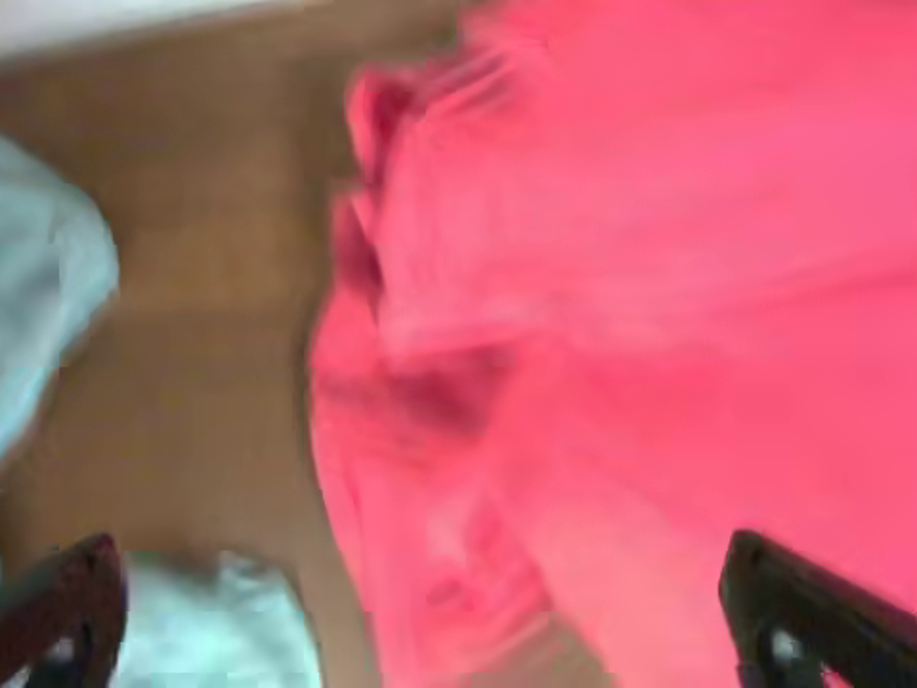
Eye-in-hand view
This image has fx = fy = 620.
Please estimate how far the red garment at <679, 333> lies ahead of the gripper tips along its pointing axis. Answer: The red garment at <679, 333> is 0.176m ahead.
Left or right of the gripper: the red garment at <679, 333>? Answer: Going by the photo, right.
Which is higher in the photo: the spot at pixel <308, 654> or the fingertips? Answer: The fingertips are higher in the photo.
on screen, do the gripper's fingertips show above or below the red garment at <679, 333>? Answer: The gripper's fingertips appear below the red garment at <679, 333> in the picture.
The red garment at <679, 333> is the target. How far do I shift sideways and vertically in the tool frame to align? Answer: The gripper should go 0.111m to the right and 0.043m down.
